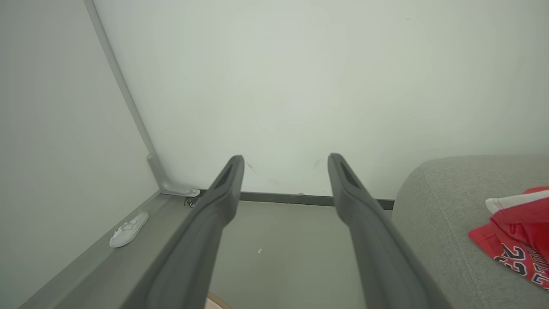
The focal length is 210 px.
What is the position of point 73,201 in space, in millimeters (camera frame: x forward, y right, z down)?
(656, -644, 156)

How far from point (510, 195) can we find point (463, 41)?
38.0 centimetres

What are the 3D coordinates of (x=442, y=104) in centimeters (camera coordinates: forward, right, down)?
(54.8, 44.6, -12.7)

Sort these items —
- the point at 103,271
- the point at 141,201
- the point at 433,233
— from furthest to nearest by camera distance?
the point at 141,201
the point at 103,271
the point at 433,233

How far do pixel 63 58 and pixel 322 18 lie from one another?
0.78 meters

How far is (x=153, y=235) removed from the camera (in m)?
0.83

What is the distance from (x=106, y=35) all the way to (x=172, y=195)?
2.379ft

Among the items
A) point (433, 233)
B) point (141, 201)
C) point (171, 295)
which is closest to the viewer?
point (171, 295)

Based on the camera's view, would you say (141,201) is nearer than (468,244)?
No

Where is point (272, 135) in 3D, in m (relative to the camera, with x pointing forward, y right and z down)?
(0.744, -0.003, -0.059)

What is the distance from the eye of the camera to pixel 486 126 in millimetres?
543

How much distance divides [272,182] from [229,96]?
1.202 feet

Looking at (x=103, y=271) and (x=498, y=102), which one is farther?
(x=103, y=271)

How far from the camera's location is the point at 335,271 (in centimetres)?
59.3

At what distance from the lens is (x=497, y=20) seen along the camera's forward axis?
431 millimetres

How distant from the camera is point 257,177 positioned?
85.9 cm

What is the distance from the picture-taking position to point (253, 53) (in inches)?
24.57

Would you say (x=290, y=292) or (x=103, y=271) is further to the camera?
(x=103, y=271)

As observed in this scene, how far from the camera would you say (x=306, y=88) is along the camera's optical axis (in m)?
0.63

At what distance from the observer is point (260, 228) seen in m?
0.78

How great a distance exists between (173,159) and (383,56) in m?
0.88

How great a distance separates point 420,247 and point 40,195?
3.079 ft

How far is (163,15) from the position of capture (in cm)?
64.4
